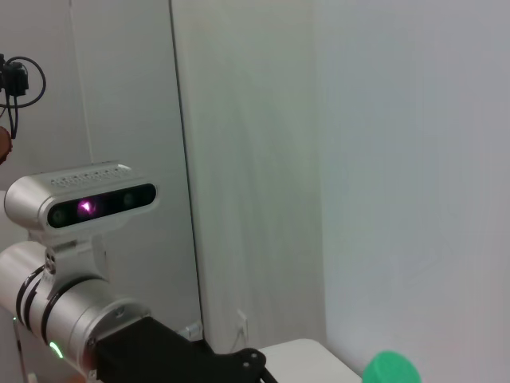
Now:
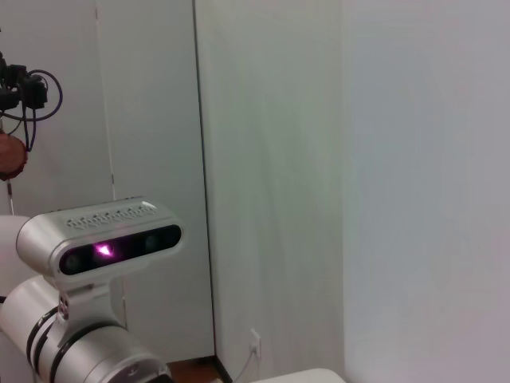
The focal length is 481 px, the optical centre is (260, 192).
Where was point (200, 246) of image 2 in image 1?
[185, 232]
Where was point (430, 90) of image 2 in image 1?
[395, 64]
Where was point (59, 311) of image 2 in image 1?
[45, 268]
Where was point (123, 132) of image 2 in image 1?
[103, 121]
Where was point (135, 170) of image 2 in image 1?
[116, 159]
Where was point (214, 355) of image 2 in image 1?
[202, 338]
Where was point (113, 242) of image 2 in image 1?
[94, 199]
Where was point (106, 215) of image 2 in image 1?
[85, 175]
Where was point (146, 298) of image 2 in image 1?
[132, 285]
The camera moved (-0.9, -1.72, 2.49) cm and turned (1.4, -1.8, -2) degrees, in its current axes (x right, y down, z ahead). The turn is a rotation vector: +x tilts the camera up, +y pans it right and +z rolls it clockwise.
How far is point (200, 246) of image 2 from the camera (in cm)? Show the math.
Same point in image 1: (185, 232)
Lens distortion: small
Corrected for the turn = (185, 232) rotated by (-1.4, 1.8, 2) degrees = (199, 241)
Parallax in y = 241 − 246 = -5 px, too small to triangulate
Depth by eye ≈ 215.8 cm
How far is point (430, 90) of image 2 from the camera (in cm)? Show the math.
Same point in image 1: (395, 64)
Lens distortion: small
Corrected for the turn = (395, 64) rotated by (-1.4, 1.8, 2) degrees = (415, 80)
Parallax in x = 415 − 430 = -15 px
Pixels from centre = 415 − 260 = 155 px
Depth = (focal length × move right − pixels from centre × move ahead) ÷ parallax = (481 × (-0.9) − 155 × 2.49) ÷ (-15) = (-432.9 − 385.95) ÷ (-15) = -818.85 ÷ (-15) = 54.6 cm
